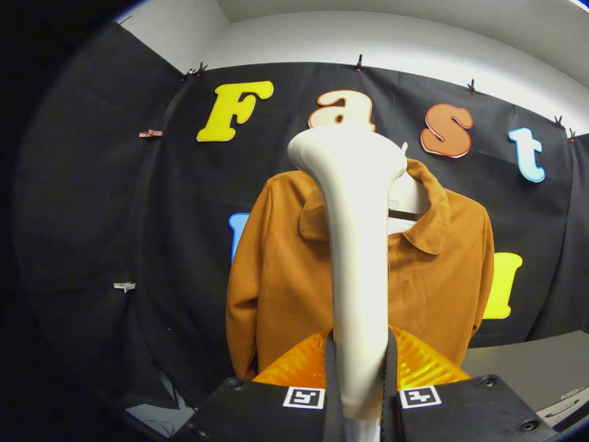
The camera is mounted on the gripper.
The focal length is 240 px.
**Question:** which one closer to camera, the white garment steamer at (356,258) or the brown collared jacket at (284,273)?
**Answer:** the white garment steamer

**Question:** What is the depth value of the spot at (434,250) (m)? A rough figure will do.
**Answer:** 0.31 m

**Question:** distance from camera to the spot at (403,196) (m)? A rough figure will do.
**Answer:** 0.35 m

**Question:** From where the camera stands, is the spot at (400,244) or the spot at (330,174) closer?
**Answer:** the spot at (330,174)

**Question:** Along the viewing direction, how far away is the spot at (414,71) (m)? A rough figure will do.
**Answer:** 0.74 m

